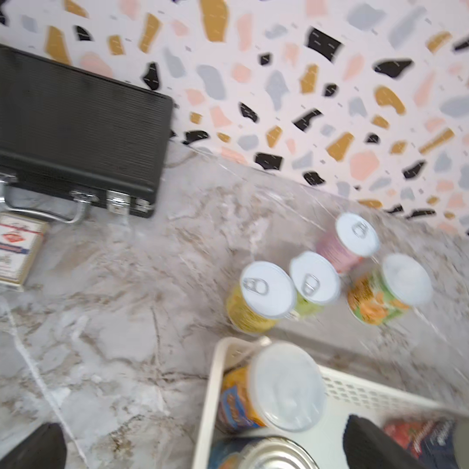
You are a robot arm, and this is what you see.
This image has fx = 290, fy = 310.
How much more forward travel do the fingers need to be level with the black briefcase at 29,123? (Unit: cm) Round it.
About 37 cm.
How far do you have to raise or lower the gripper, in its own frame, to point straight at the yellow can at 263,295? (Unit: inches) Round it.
Down 4 in.
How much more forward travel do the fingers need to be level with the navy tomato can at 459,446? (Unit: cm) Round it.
About 12 cm.
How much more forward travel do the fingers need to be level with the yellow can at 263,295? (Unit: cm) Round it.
About 25 cm.
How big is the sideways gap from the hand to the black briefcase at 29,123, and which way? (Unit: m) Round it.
Left 0.23 m.
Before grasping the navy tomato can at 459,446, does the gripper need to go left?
No.
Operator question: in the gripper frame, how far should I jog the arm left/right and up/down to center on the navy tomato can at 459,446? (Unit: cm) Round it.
Right 25 cm, then down 19 cm.
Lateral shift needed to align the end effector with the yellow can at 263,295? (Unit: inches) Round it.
Right 3 in.
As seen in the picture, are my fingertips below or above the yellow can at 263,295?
Below.
